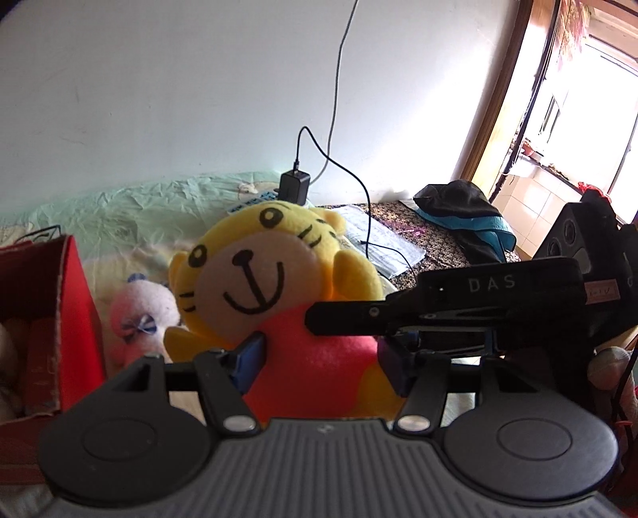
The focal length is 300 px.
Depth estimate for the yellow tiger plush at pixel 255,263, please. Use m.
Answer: 0.149
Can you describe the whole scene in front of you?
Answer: A yellow stuffed animal with a smiling face and a pinkish-red body sits right in front of my black gripper, on a surface covered with a pale green sheet. A red box and a small pink plush are to the left, while a black adapter with cables hangs in front of a plain white wall. Some papers and a black and blue fabric item lie further back, near a doorway with a bright window beyond it on the right.
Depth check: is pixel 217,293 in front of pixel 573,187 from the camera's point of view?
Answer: Yes
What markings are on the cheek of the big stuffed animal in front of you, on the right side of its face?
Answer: Short dark whisker-like stripes
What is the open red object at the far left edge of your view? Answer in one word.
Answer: Box
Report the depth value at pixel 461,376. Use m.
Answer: 0.086
